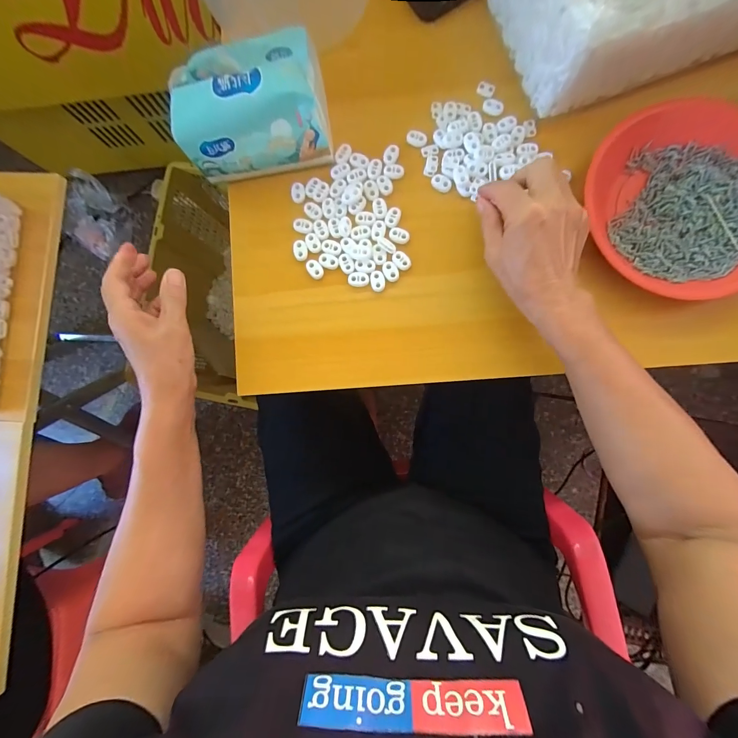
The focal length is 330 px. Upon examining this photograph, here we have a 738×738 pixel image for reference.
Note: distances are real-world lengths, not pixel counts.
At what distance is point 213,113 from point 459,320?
0.305 meters

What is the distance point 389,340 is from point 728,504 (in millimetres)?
297

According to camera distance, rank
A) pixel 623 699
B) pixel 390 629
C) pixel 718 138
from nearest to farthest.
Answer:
pixel 623 699 < pixel 390 629 < pixel 718 138

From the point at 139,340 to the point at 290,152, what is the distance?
239mm

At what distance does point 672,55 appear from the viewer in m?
0.307

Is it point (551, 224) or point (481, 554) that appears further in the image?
point (481, 554)

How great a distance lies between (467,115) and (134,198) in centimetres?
98.7

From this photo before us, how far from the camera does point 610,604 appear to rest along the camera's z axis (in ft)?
1.177

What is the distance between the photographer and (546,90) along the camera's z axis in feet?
1.043

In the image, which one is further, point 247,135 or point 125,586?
point 247,135

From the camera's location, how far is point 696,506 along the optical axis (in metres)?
0.248

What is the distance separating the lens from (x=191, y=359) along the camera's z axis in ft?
1.048

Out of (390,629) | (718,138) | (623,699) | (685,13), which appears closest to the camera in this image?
(623,699)

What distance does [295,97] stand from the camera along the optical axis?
0.304 metres

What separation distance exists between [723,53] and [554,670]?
0.567 m

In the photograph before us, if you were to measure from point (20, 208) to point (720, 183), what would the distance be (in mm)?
759

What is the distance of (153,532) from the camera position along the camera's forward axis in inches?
11.85

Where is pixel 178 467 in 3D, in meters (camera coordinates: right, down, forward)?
(-0.182, 0.094, 0.317)

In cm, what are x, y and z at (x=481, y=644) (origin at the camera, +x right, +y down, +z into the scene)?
(6.4, 15.6, 18.7)

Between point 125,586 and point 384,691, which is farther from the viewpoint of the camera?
point 125,586

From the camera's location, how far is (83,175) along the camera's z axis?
0.844 meters

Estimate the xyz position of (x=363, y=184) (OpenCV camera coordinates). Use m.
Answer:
(-0.006, -0.202, 0.362)

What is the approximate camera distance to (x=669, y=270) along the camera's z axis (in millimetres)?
329
